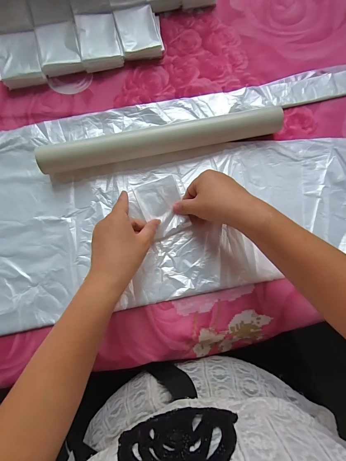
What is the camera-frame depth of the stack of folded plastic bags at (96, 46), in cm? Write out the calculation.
Edges: (95, 14), (104, 70)
True span across the view ≈ 9.6 cm
Apparent span = √((104 − 95)² + (70 − 14)²) = 57 px
Focal length ≈ 250 px
Distance = focal length × true span ÷ apparent span = 250 × 9.6 ÷ 57 = 42.1 cm
